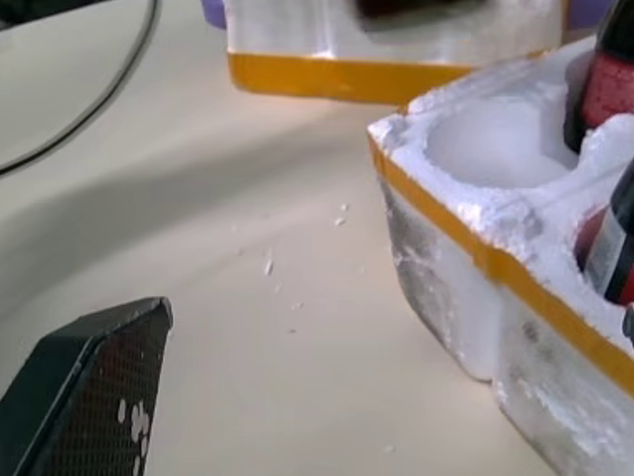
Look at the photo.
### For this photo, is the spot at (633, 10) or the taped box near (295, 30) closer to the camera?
the spot at (633, 10)

